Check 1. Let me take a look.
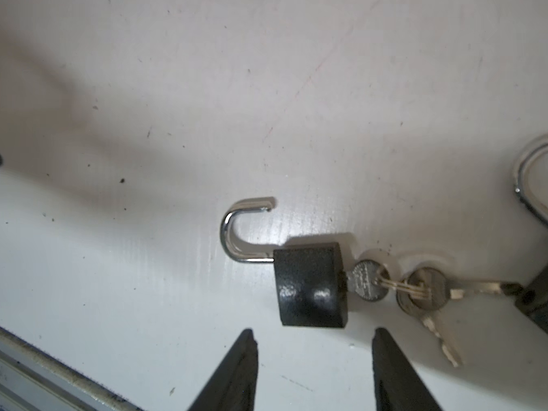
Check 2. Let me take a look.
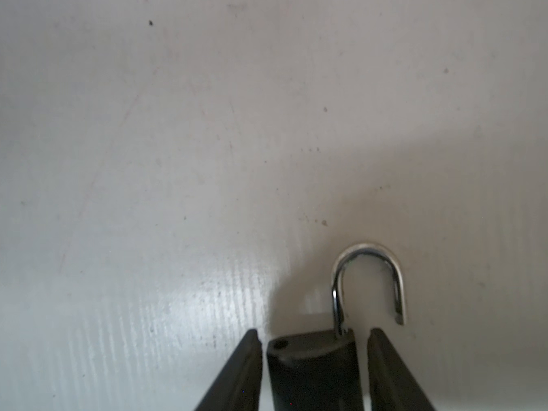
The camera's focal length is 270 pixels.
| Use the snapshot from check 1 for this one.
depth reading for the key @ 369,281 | 11 centimeters. |
